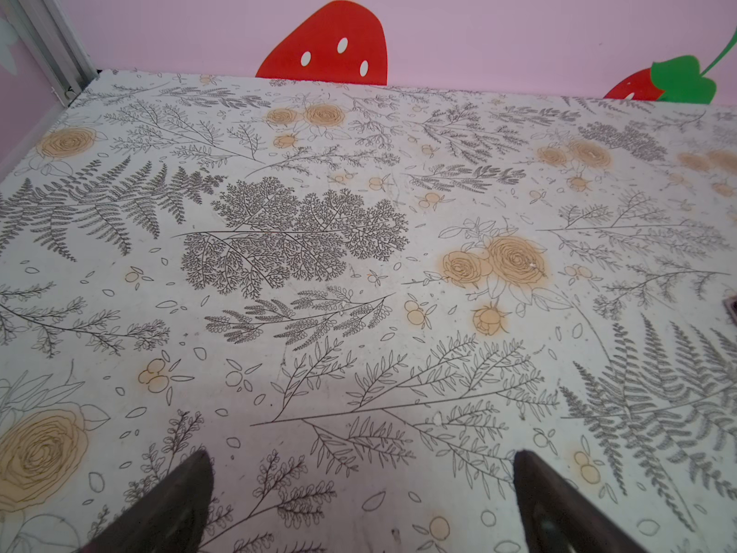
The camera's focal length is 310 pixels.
Find out if point (277, 99) is farther than 50 cm from the camera no
Find out if point (435, 23) is farther than 14 cm from the camera yes
Find out if point (39, 257) is farther than 8.9 cm from the camera yes
Find out if point (632, 527) is farther than 6 cm from the camera yes
Find out if point (141, 197) is farther than 10 cm from the camera yes
Find out if point (369, 258) is farther than 35 cm from the camera no
What's the range from the camera to point (717, 127)? Tell me briefly. I'd estimate 35.7 cm.
Point (369, 258) and point (39, 257): distance? Tell me briefly. roughly 20.8 cm
